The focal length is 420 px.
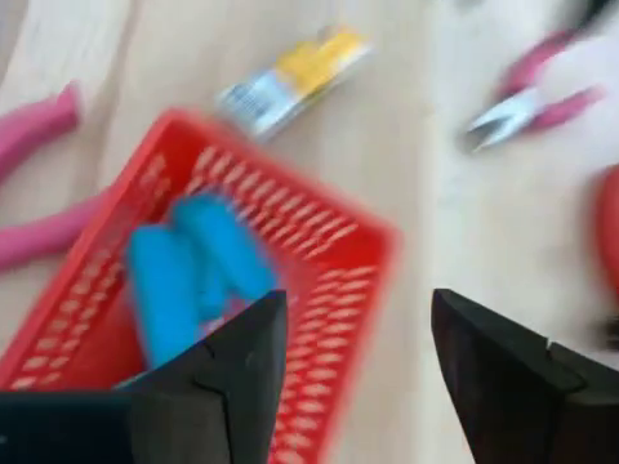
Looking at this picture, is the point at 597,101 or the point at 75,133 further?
the point at 597,101

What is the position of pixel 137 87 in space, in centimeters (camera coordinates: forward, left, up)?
(21.5, 8.8, 7.4)

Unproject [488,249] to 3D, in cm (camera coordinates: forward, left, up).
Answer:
(27.3, -11.8, -1.2)

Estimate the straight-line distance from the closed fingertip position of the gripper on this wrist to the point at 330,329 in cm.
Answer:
8.6

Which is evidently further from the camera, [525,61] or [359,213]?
[525,61]

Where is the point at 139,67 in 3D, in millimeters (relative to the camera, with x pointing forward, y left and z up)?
(218, 88, 85)

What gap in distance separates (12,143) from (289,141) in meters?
0.13

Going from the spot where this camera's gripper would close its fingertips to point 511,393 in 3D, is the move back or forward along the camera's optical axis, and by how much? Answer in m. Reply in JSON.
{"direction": "back", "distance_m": 0.039}

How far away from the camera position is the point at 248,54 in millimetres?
242

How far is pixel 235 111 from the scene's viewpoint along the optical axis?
22.8cm

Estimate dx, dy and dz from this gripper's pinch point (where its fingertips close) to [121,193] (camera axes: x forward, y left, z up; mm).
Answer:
(40, 79, 32)

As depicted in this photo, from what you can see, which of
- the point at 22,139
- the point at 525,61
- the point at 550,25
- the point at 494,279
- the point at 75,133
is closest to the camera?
the point at 22,139

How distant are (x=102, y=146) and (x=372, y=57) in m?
0.17

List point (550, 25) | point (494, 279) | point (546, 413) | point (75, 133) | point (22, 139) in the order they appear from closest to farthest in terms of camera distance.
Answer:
point (546, 413)
point (22, 139)
point (75, 133)
point (494, 279)
point (550, 25)

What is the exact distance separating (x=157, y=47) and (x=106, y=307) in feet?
0.45

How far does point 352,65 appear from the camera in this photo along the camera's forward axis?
267 mm

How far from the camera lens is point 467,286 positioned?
26.0 centimetres

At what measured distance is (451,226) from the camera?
266mm

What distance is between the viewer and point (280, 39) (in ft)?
0.82

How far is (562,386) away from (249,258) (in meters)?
0.15

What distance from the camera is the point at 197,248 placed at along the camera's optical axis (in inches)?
7.41

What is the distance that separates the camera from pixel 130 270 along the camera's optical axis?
0.17m

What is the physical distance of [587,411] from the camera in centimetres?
5.3

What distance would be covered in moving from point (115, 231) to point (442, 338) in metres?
0.12

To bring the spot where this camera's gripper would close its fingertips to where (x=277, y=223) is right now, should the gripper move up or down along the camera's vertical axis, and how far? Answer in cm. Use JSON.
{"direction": "up", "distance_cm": 2.3}

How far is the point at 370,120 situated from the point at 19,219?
193 mm

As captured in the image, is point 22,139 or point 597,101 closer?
point 22,139
